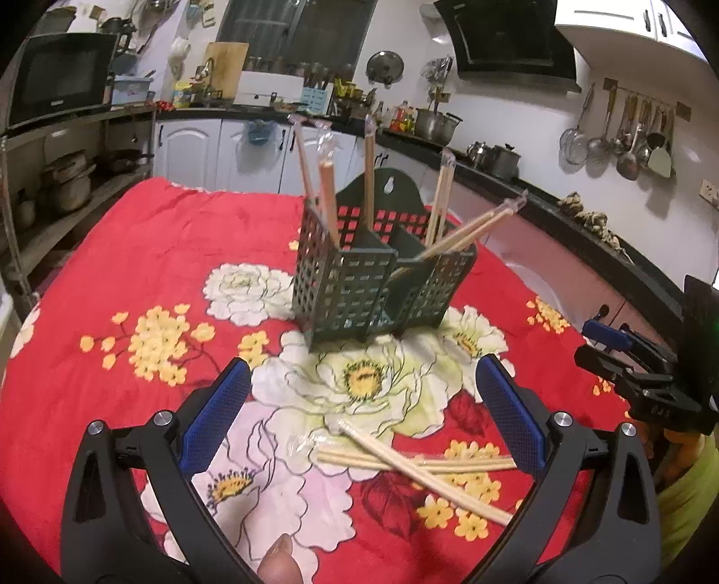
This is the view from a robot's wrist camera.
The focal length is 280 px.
which one closer to camera, the red cloth located at (148,251) or the dark green lattice utensil holder located at (382,282)?
Answer: the dark green lattice utensil holder
What's the camera's distance to pixel (551,365)?
Answer: ~31.3 cm
In terms of distance to the camera, which is greater: pixel (173,130) or the black counter located at (563,224)?
Answer: pixel (173,130)
camera to pixel (206,80) distance pls
Answer: ~125.5 cm
